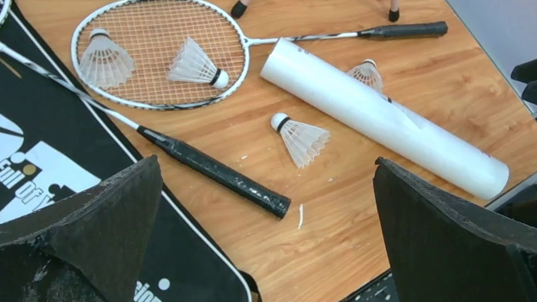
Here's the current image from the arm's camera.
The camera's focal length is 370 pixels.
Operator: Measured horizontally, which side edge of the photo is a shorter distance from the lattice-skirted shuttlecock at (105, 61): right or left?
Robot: left
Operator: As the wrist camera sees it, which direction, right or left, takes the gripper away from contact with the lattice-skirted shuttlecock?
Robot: right
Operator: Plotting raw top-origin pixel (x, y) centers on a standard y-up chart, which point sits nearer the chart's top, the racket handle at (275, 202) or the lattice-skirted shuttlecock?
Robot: the racket handle
